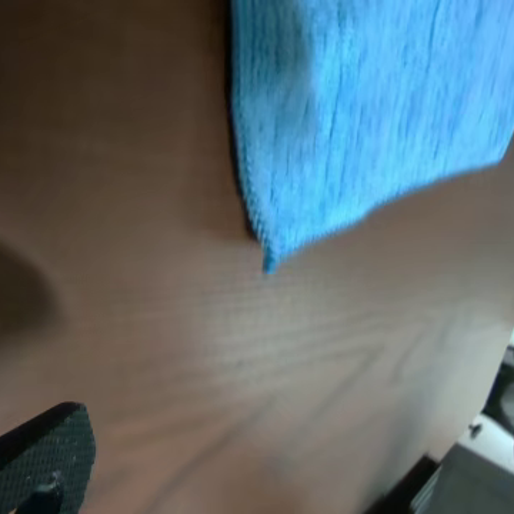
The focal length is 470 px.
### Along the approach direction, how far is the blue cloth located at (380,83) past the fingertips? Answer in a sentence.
Looking down the gripper's axis, the fingertips are behind the blue cloth by 126 millimeters.

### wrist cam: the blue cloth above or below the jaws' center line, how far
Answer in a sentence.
In the tool frame, the up-or-down offset from the tool line to the blue cloth is 53 millimeters up.

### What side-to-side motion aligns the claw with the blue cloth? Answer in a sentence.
The sideways correction needed to align the end effector with the blue cloth is 34 millimeters to the right.

